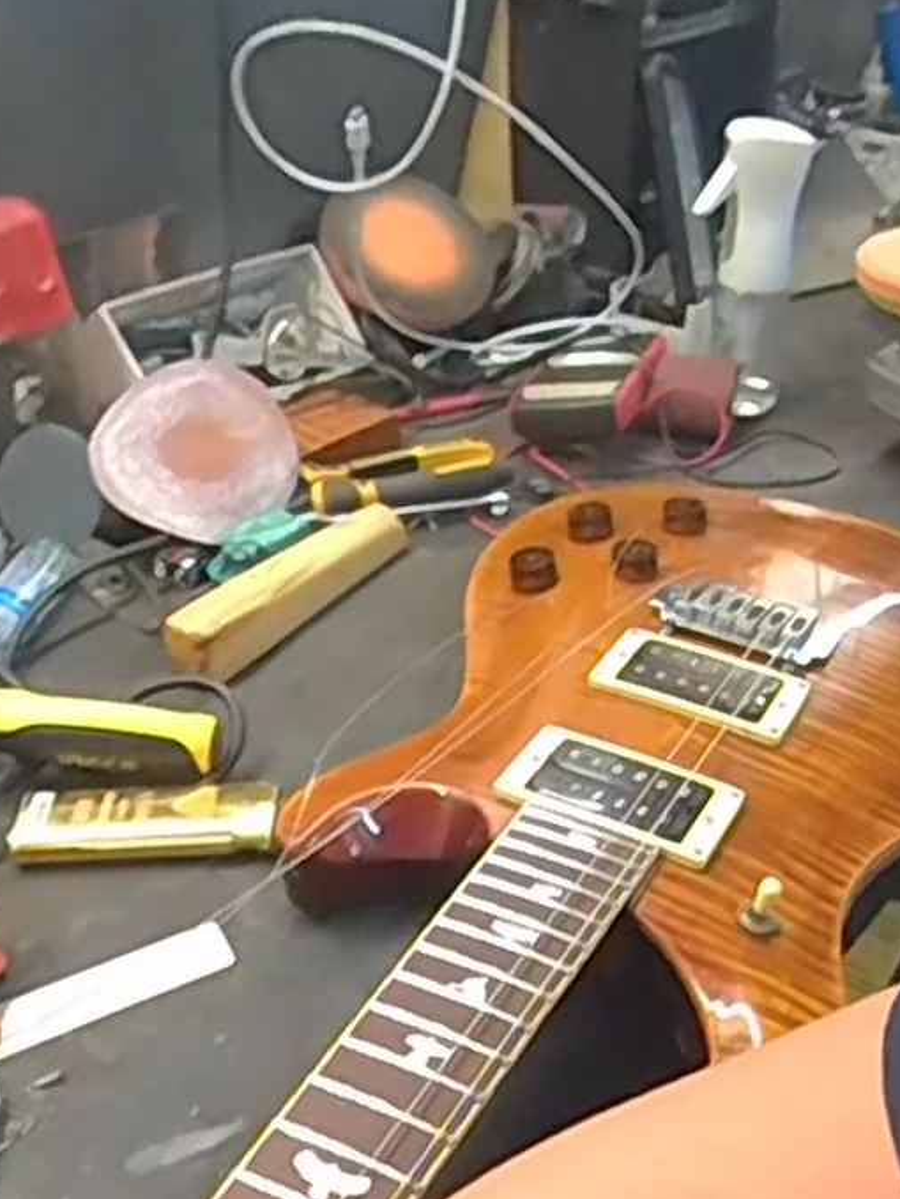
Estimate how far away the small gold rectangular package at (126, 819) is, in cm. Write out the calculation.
Opposite edges: (8, 829), (276, 819)
True size ≈ 11.8 cm
Apparent size = √((276 - 8)² + (829 - 819)²) = 268 px
Focal length ≈ 1250 px
Distance = focal length × true size / apparent size = 1250 × 11.8 / 268 = 55.0 cm
